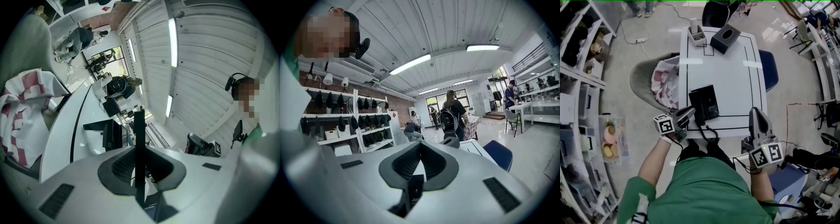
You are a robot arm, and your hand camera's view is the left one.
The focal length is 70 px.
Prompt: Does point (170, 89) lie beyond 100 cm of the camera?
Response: Yes

